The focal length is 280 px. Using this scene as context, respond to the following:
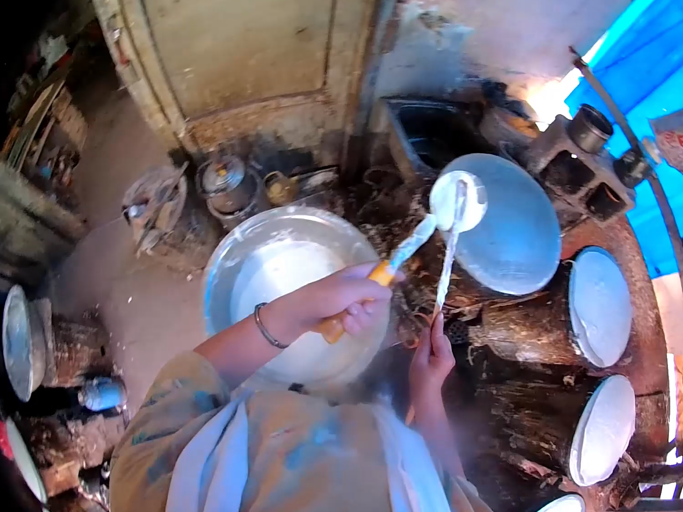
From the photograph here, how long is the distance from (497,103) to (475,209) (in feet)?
2.70

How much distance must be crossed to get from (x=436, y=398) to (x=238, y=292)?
2.070 ft

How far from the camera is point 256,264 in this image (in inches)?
32.46

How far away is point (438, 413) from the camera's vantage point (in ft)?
1.21

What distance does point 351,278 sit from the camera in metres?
0.32

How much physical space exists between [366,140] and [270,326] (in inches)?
45.08

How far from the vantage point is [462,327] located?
1028 mm

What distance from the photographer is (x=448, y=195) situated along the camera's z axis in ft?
1.33

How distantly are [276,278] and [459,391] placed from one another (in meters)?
1.01

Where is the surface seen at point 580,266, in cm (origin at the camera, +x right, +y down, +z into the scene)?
(64.5, 1.9, 55.8)

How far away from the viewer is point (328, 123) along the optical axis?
1.11 metres

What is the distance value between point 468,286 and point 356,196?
2.919 feet

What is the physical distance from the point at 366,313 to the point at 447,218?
0.20 metres

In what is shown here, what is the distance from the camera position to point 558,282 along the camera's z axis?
594 millimetres

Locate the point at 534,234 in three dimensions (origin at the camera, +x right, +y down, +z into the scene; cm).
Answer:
(45.3, -5.8, 55.0)

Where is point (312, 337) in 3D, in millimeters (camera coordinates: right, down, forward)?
(-91, 240, 809)

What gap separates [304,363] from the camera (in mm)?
780

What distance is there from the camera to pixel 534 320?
685mm
